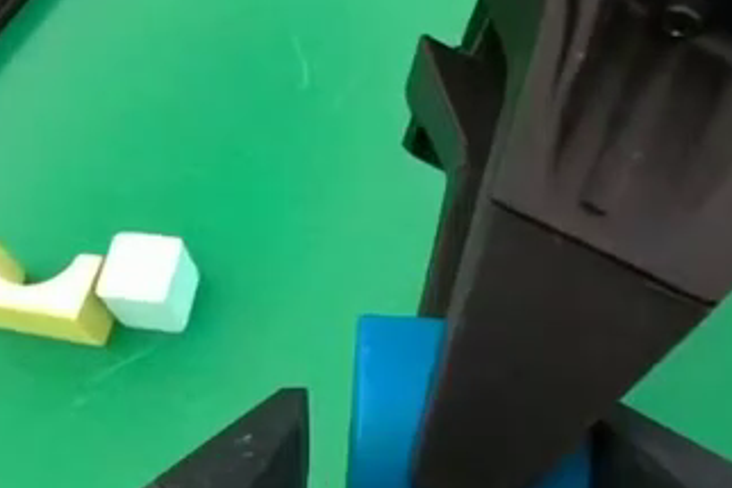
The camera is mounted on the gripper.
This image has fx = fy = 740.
Query: quick check: the mint cube at pixel <151, 280> left or right of the tool tip
Result: Left.
Query: quick check: the yellow arch block at pixel <26, 289> left or right of the tool tip
Result: Left.
Query: What's the along-axis gap between the gripper tips and the yellow arch block at pixel <26, 289>?
Result: 179 mm.
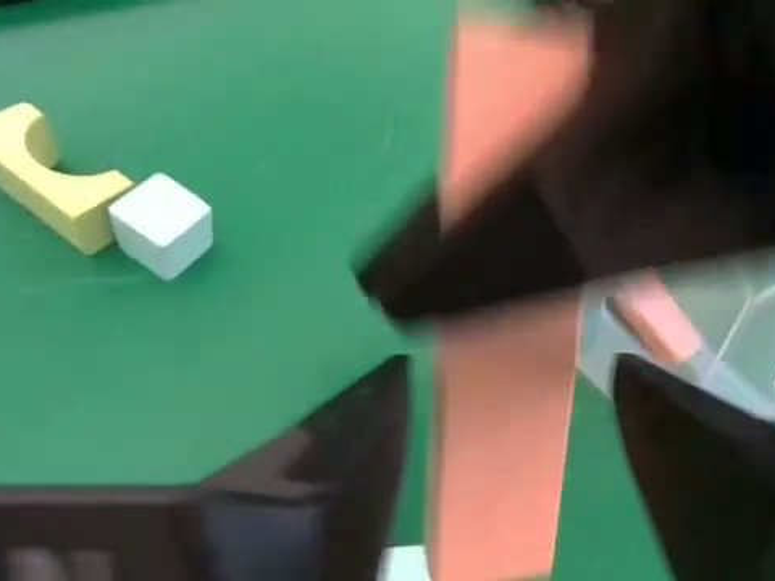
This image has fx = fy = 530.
Query: quick check: the pale mint cube at pixel <160, 226> left or right of the tool tip
Result: Left.
Query: quick check: the yellow arch block at pixel <39, 170> left or right of the tool tip
Result: Left.
Query: What's the along-axis gap between the gripper tips and the yellow arch block at pixel <39, 170>?
Result: 118 mm.
